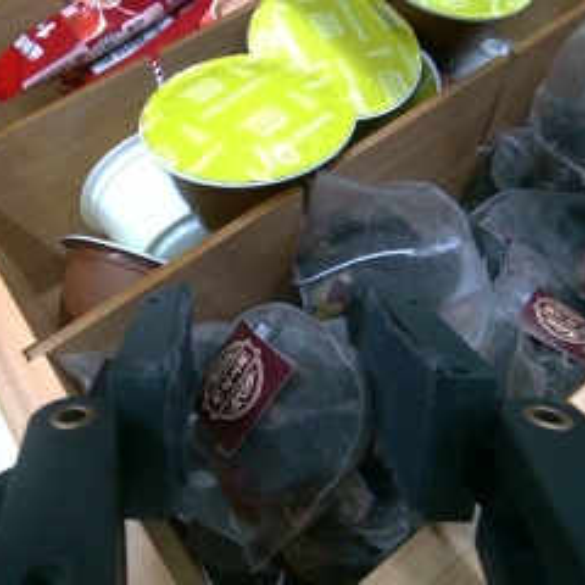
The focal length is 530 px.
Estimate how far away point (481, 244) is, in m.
0.153
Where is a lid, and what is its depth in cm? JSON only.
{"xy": [247, 120], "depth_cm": 12.5}
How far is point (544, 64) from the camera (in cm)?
14.7
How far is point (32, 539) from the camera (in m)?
0.048
